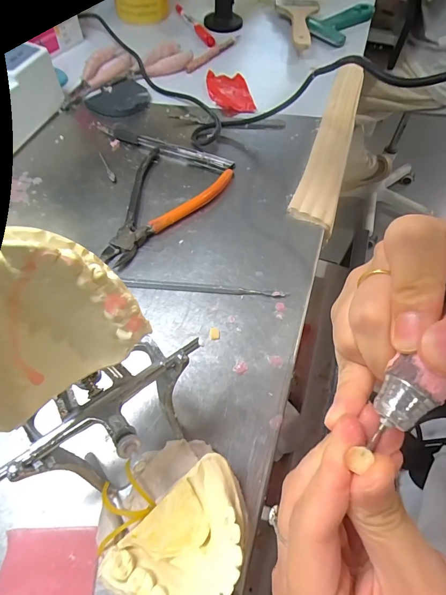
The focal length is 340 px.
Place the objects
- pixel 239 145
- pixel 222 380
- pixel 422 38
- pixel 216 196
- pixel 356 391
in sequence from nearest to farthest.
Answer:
pixel 356 391, pixel 222 380, pixel 216 196, pixel 239 145, pixel 422 38

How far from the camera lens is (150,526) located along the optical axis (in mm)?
168

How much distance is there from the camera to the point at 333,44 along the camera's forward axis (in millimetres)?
491

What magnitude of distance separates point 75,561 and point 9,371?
13.1 centimetres

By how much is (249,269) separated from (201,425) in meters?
0.129

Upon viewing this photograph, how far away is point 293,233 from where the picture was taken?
1.026 ft

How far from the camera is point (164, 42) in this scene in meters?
0.477

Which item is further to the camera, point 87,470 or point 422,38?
point 422,38

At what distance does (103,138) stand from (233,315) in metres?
0.253

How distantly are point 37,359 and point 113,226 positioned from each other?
7.99 inches

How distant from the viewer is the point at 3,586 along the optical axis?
0.171 meters

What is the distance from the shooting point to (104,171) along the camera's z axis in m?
0.342

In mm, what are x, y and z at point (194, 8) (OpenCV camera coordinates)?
(-43, -436, 515)

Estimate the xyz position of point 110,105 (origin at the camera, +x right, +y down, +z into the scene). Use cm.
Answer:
(-12.9, -22.1, 39.3)

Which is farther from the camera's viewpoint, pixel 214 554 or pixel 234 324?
pixel 234 324

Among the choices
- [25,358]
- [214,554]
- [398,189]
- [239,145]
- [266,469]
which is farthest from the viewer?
[398,189]

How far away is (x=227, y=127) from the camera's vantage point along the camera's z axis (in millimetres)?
375

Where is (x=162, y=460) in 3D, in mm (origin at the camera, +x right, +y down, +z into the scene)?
(-35, 93, 195)

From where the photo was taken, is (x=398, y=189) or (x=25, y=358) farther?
(x=398, y=189)

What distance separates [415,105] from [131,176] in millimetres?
972

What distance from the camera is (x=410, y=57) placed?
2.900 feet

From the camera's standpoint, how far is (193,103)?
0.398 metres

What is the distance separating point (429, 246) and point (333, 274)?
347 mm
